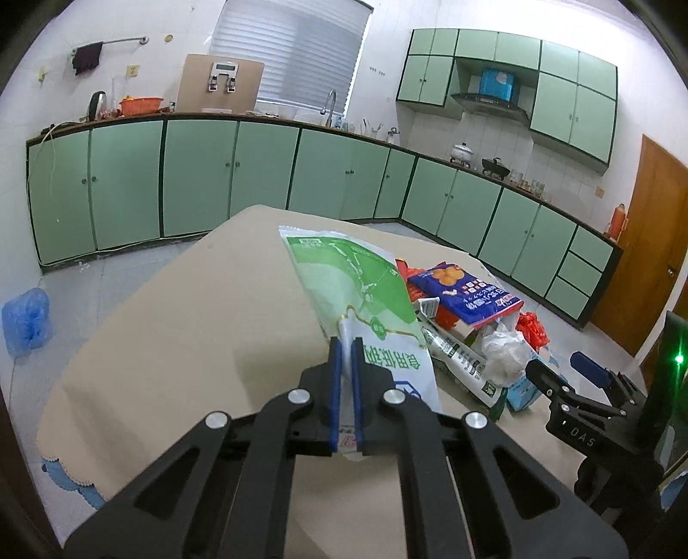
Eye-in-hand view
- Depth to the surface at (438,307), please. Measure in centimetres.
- 27.3 cm.
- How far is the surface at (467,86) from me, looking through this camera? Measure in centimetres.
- 213.3 cm.
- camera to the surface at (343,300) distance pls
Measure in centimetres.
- 13.9 cm.
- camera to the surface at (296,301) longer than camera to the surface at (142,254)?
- Nope.
